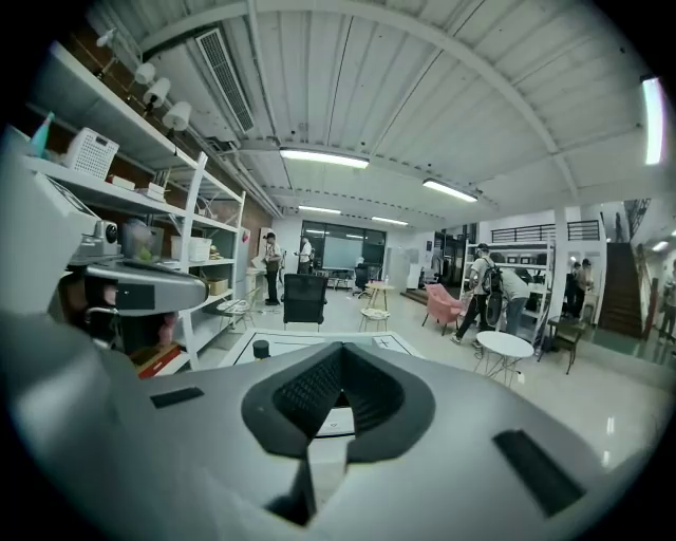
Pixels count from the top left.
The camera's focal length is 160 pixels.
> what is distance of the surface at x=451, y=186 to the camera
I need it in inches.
~84.6 inches.
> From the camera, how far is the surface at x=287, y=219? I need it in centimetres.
~493.7 centimetres.
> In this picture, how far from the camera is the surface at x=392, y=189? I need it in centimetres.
~340.1 centimetres.
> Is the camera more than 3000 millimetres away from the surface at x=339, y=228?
Yes.
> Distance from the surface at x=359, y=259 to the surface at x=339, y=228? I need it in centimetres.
~120.2 centimetres.
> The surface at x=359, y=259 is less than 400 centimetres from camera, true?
No.
